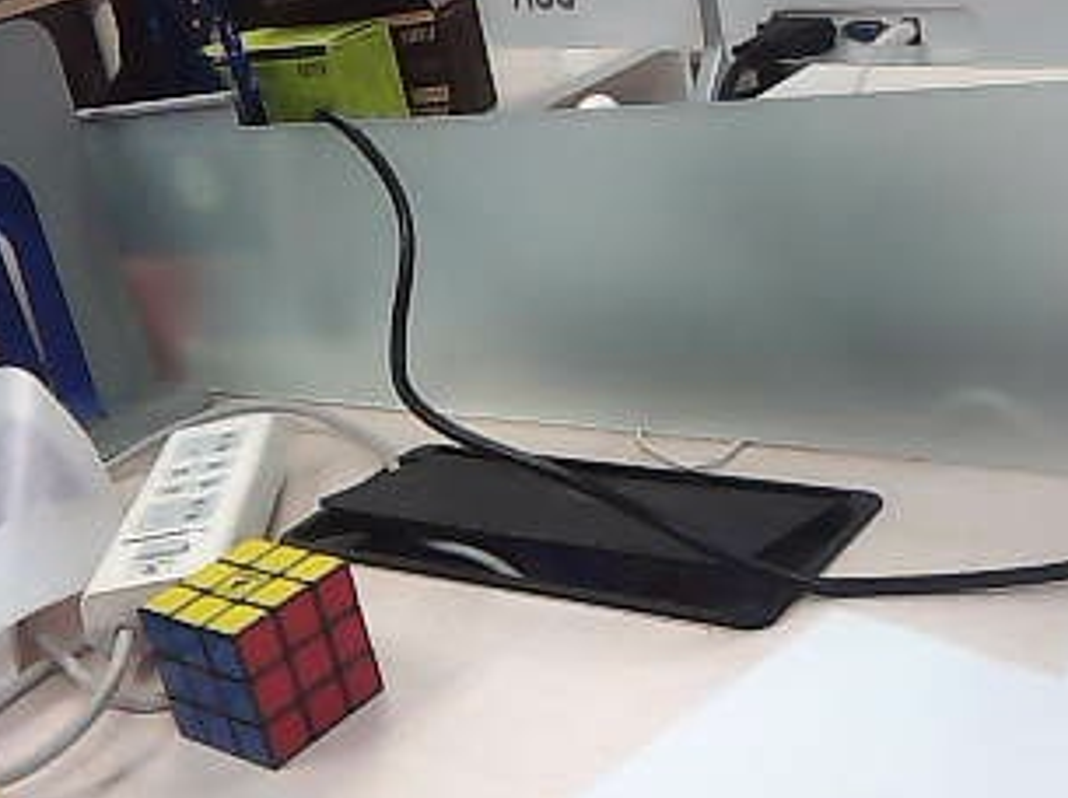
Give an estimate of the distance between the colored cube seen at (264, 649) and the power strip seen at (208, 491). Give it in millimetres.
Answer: Approximately 179 millimetres.
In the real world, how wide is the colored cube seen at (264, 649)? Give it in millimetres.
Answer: Approximately 76 millimetres.
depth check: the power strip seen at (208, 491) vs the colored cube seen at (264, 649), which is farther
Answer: Looks like the power strip.
